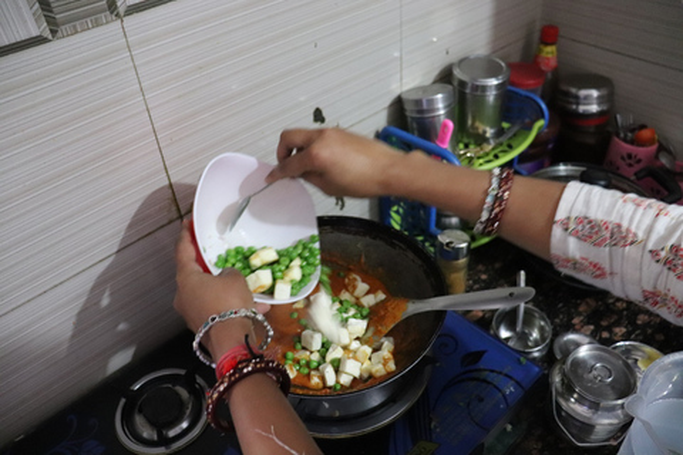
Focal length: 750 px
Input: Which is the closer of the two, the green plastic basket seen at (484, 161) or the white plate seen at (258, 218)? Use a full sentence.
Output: Between the white plate seen at (258, 218) and the green plastic basket seen at (484, 161), the nearer to the camera turns out to be the white plate.
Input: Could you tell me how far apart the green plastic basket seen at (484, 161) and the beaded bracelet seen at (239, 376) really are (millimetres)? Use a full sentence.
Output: In the real scene, the green plastic basket seen at (484, 161) and the beaded bracelet seen at (239, 376) are separated by 596 mm, point to point.
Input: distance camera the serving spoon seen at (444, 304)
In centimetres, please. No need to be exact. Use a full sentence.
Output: In camera coordinates, the serving spoon seen at (444, 304) has a depth of 93 cm.
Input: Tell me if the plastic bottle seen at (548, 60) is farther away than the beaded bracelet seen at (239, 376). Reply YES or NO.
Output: YES.
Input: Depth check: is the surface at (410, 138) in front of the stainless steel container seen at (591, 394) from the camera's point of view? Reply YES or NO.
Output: NO.
